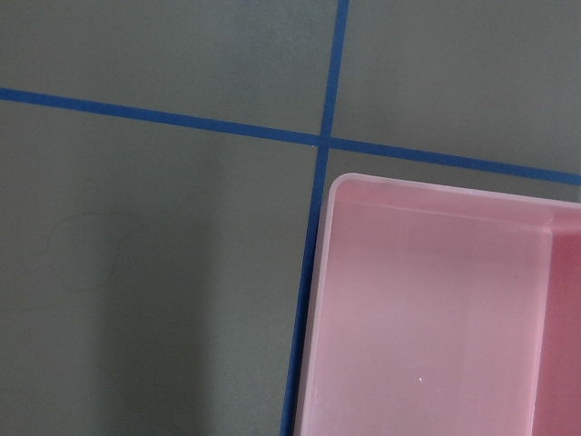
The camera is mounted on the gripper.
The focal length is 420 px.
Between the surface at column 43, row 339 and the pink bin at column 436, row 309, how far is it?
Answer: Approximately 35.5 centimeters.
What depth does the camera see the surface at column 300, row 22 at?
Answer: Approximately 38.9 centimeters.
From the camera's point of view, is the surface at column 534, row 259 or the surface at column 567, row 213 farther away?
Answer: The surface at column 534, row 259.
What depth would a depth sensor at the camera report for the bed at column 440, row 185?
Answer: No bed in view.
